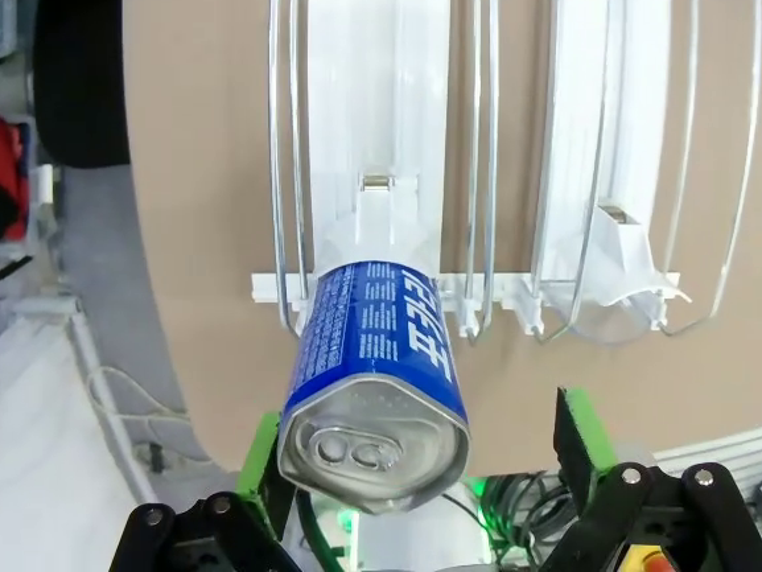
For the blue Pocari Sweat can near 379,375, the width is 49 mm.
